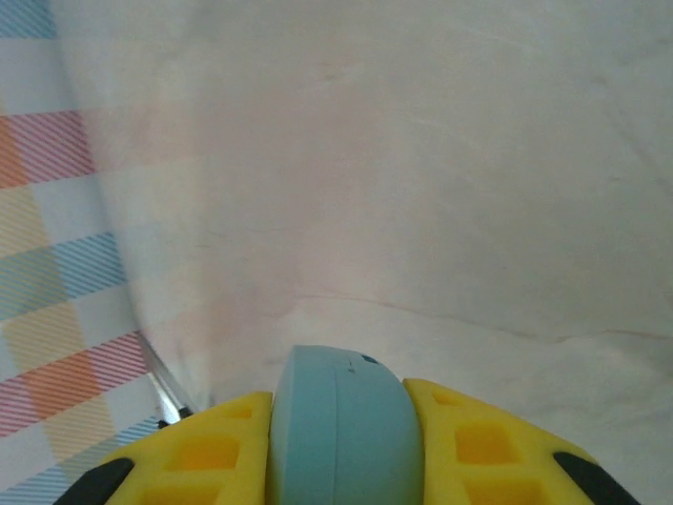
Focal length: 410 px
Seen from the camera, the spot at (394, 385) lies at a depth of 0.079 meters.
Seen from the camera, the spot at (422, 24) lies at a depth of 0.105 meters.
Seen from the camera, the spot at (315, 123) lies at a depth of 0.151 meters.
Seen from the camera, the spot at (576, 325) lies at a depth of 0.096 meters.
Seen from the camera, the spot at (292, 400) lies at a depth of 0.069 meters.
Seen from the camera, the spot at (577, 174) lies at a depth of 0.087 meters.
